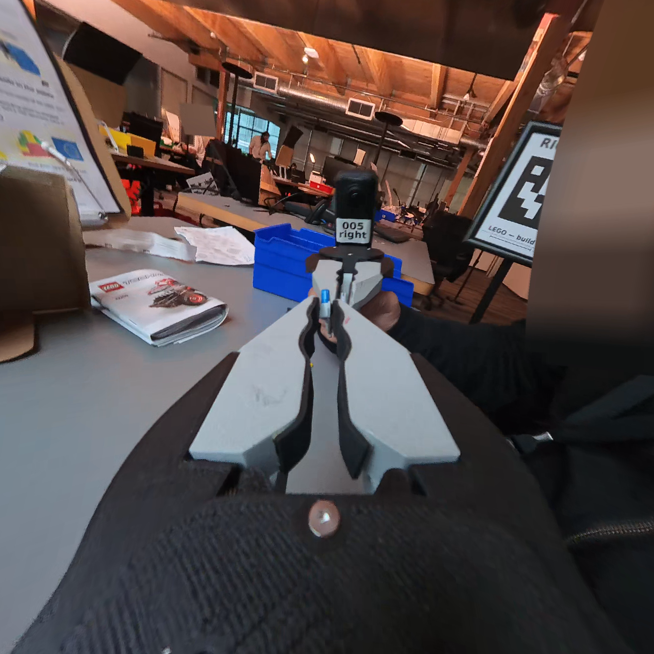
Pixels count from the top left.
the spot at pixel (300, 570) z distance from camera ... 4.4 centimetres.
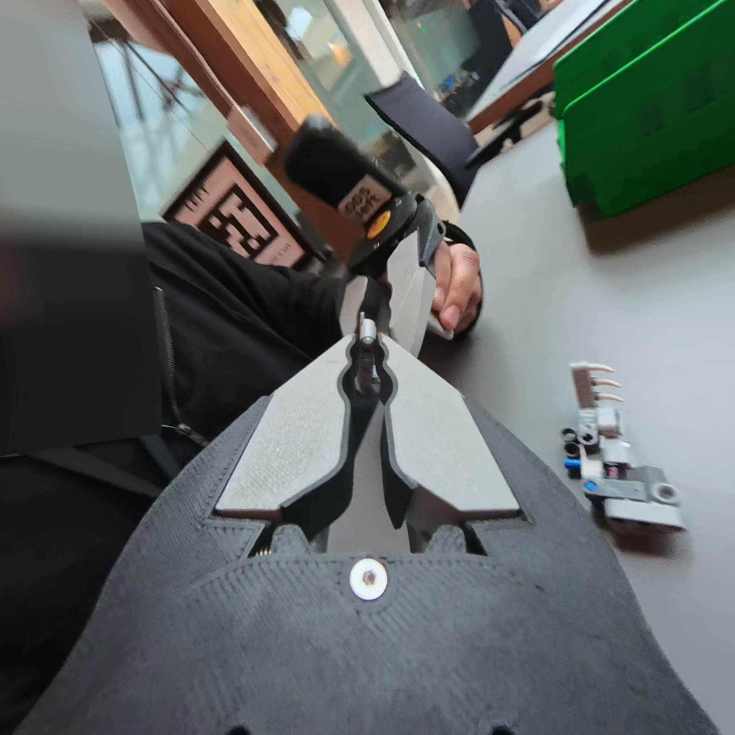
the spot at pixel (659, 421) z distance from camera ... 15.0 centimetres.
